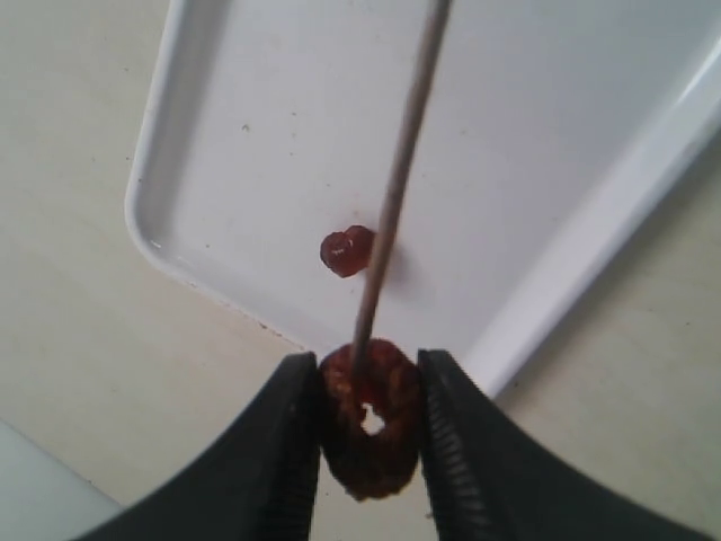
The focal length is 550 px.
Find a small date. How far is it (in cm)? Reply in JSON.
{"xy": [346, 251], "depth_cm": 22.6}
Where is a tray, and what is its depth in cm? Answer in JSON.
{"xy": [530, 135], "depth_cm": 20.4}
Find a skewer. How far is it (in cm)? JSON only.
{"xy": [402, 169], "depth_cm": 22.0}
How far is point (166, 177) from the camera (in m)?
0.258
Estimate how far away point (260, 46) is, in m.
0.221
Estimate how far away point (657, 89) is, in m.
0.187
